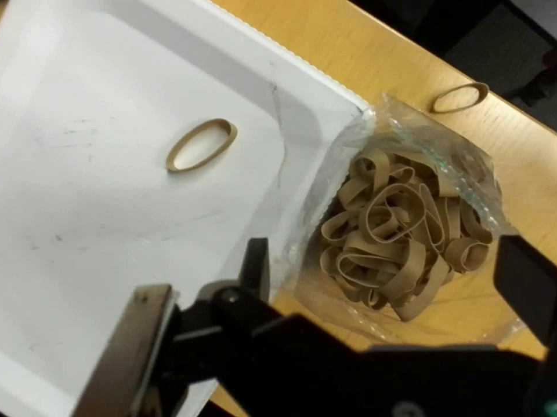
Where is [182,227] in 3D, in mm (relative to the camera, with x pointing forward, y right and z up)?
(321, -71, -14)

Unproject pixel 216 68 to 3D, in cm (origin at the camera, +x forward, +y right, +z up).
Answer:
(30.0, -4.2, 9.8)

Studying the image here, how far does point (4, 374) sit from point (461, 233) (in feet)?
1.225

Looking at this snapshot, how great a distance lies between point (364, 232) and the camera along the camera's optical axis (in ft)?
0.935

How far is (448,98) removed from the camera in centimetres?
42.1

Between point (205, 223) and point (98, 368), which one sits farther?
point (205, 223)

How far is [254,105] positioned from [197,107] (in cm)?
4.1

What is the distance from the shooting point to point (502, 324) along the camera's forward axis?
0.300 metres

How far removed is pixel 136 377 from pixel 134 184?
0.253 metres

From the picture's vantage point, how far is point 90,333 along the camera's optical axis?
343 millimetres

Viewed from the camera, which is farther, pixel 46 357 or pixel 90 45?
pixel 46 357

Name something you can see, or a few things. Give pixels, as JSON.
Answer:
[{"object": "edge band", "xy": [483, 91]}, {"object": "box-top band", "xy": [231, 128]}]

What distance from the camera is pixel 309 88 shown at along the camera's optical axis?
0.285 m

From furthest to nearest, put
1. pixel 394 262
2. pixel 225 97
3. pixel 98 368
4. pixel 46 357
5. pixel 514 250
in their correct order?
pixel 46 357 > pixel 225 97 > pixel 394 262 > pixel 514 250 > pixel 98 368

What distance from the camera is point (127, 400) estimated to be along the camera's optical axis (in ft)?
0.268

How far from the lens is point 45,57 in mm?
320

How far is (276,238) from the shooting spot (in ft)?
1.007

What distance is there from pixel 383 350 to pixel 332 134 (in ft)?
0.687
